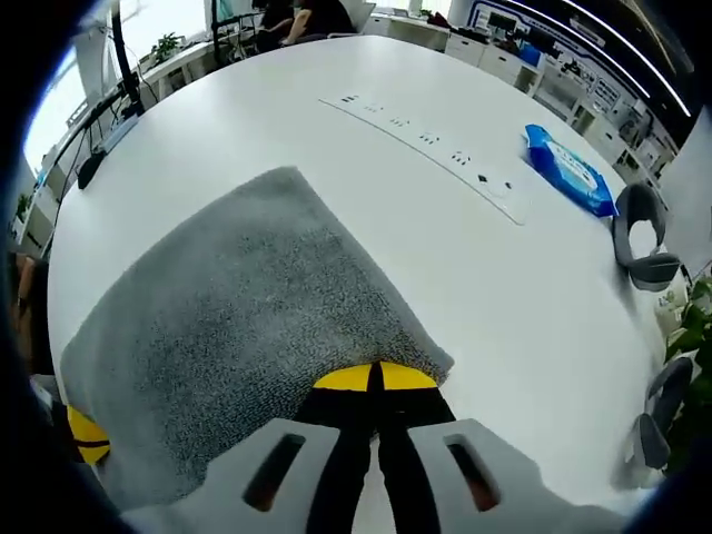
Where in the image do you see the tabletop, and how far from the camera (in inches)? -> (x=468, y=277), 6.1 inches
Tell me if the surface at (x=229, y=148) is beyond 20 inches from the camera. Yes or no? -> no
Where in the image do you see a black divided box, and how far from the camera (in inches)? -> I don't see any black divided box in this image.
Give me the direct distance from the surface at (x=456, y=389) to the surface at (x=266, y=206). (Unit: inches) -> My estimate is 6.7 inches.
